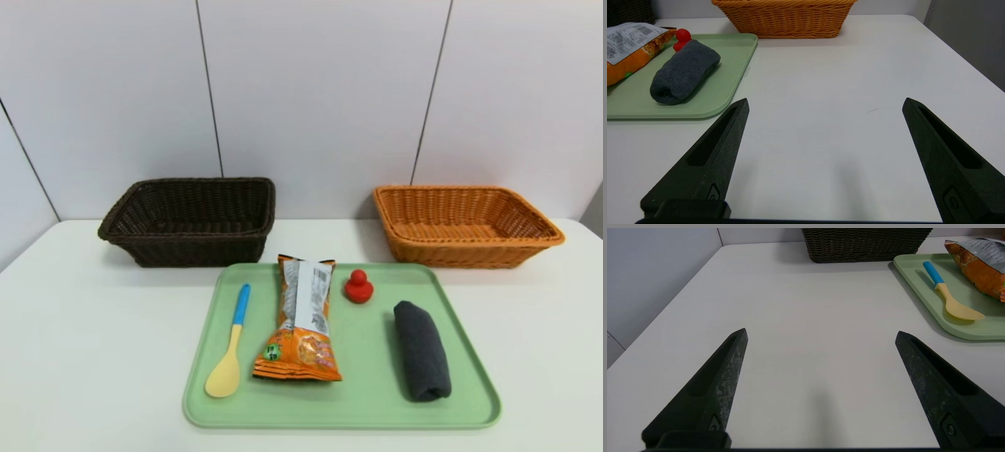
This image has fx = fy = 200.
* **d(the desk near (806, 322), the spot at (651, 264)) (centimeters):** 29.2
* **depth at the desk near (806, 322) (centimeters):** 29.2
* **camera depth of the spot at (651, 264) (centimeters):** 34.3
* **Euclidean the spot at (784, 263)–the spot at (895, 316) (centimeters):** 28.3
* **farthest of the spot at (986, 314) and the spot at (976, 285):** spot at (976, 285)
